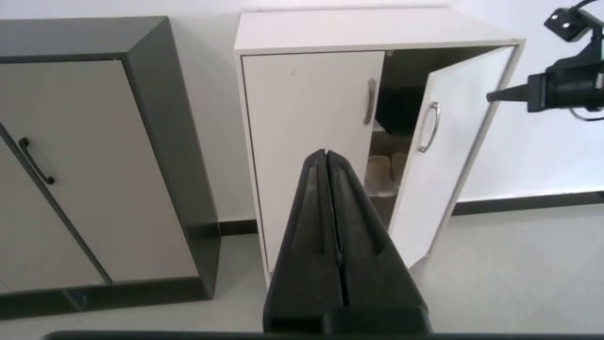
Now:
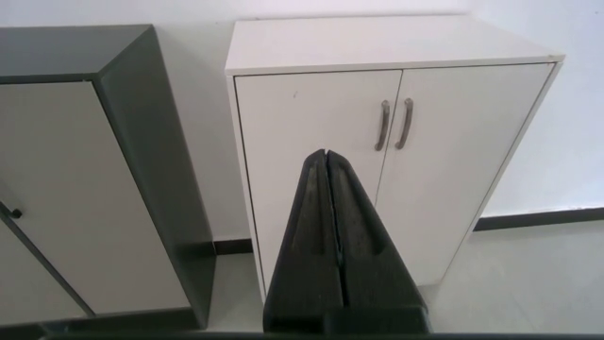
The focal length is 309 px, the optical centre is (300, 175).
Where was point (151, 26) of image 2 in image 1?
[166, 18]
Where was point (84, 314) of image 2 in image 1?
[102, 281]
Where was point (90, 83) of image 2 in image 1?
[119, 61]
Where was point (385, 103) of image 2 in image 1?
[371, 81]
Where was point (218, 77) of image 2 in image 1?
[225, 65]
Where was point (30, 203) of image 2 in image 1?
[62, 172]
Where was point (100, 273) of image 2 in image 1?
[119, 240]
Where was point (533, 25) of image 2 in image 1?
[509, 17]
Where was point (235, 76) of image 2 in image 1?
[242, 56]
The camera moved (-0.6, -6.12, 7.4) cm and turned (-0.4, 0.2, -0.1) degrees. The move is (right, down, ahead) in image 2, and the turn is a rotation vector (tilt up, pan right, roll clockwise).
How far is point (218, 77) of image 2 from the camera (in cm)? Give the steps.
Same point in image 1: (225, 65)
Lens distortion: small
Without the rotation = (225, 65) rotated by (0.4, -0.2, 0.1) degrees = (224, 62)
Parallax in y = 62 - 77 = -15 px
Pixels from centre = 62 - 175 = -113 px
Depth = (focal length * move down - pixels from centre * move ahead) / parallax = (309 * (-6.12) - (-113) * 7.4) / (-15) = (-1891.08 - (-836.2)) / (-15) = -1054.88 / (-15) = 70.3 cm
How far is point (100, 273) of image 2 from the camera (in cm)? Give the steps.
Same point in image 1: (119, 240)
Lens distortion: small
Without the rotation = (119, 240) rotated by (0.4, -0.2, 0.1) degrees = (118, 238)
Parallax in y = 238 - 273 = -35 px
Pixels from centre = 238 - 175 = 63 px
Depth = (focal length * move down - pixels from centre * move ahead) / parallax = (309 * (-6.12) - 63 * 7.4) / (-35) = (-1891.08 - 466.2) / (-35) = -2357.28 / (-35) = 67.4 cm
